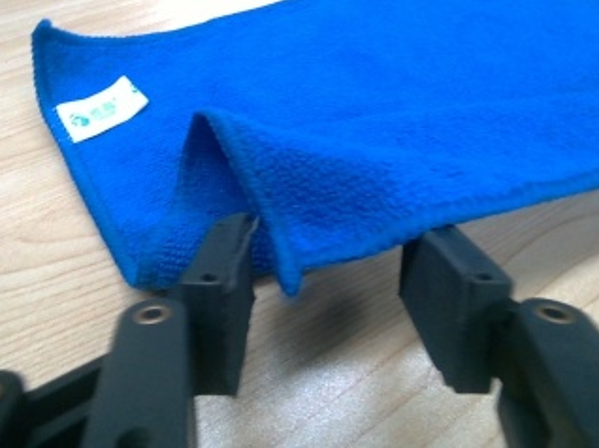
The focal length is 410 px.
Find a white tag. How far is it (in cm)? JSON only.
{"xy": [93, 113], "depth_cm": 17.3}
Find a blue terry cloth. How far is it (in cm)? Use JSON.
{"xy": [404, 93], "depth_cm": 18.1}
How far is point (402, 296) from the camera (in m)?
0.099
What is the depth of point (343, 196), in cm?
9.8
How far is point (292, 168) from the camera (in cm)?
10.0
